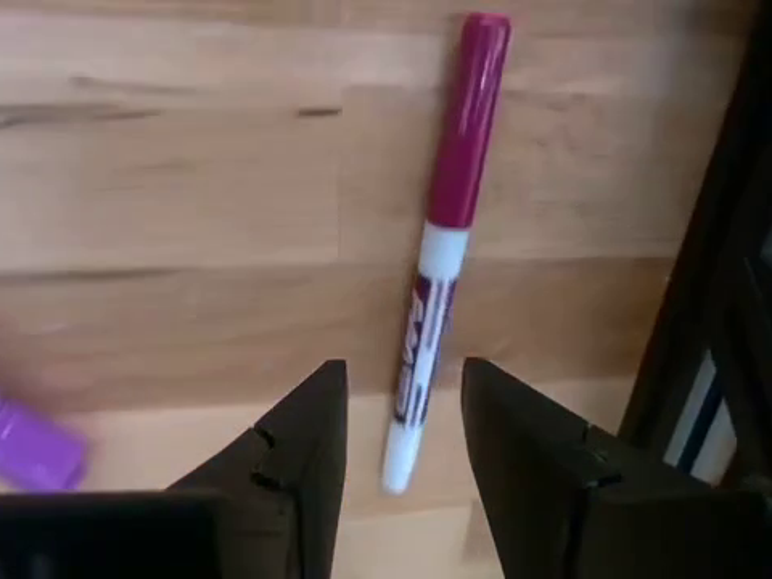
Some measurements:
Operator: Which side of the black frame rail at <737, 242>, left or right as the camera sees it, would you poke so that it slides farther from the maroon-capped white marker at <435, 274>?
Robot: Left.
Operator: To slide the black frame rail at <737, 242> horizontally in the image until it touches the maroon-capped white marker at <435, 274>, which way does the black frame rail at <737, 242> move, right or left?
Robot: Left.
